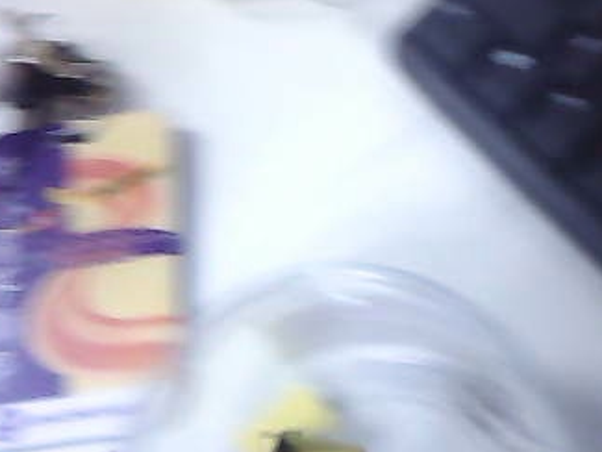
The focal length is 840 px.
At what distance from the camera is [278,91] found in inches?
12.13

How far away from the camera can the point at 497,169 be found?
27.2 cm

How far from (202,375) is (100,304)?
0.133ft

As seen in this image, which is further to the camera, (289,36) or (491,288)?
(289,36)

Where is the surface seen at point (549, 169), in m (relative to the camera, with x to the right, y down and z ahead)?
(0.075, -0.017, 0.249)

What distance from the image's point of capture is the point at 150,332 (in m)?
0.267

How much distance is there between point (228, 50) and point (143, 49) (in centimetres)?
3.3

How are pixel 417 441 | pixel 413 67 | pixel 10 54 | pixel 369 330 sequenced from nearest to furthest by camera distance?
pixel 417 441 < pixel 369 330 < pixel 413 67 < pixel 10 54

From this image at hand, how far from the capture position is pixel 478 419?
234 millimetres

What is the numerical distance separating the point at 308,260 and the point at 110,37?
0.128m

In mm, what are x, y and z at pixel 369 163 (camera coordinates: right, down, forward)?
(23, -21, 285)

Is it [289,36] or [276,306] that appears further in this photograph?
[289,36]

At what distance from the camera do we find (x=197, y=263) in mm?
281

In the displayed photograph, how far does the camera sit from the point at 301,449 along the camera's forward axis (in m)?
0.096

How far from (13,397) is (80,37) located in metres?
0.144

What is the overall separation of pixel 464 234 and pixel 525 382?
53mm

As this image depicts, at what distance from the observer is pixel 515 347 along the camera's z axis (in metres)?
0.243

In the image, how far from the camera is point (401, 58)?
28.7 cm

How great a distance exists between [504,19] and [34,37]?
0.165 m

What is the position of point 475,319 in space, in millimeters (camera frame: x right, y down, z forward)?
(53, 28, 250)

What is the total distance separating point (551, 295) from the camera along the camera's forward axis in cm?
24.8

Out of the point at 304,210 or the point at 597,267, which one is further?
the point at 304,210

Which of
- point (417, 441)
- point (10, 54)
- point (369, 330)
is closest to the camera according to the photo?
point (417, 441)
